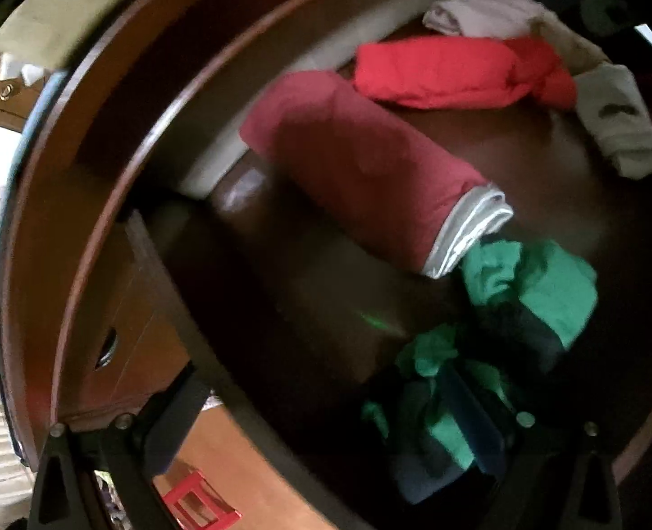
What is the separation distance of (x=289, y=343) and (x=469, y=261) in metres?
0.097

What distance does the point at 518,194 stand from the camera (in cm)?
12.1

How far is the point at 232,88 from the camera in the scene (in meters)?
0.125

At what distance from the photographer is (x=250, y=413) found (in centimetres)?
7.5

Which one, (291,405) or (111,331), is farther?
(111,331)

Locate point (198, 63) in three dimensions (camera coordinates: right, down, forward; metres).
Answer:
(-0.047, -0.076, 0.074)

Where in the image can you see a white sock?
(615, 119)

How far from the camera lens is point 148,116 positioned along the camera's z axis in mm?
76

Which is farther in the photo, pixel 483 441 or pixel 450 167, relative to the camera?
pixel 450 167

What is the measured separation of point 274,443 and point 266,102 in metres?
0.170

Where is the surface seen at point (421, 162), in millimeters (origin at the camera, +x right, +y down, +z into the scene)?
(43, -47, 112)

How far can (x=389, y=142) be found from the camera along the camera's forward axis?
11.9cm

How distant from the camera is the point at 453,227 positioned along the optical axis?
10.4 centimetres

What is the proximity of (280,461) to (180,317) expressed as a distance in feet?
0.198

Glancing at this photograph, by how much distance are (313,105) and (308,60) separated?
0.164ft

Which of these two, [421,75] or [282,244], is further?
[282,244]

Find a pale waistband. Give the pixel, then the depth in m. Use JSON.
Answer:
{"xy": [467, 229], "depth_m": 0.102}

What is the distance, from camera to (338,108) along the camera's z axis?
0.417ft

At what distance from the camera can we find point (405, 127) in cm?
11.8
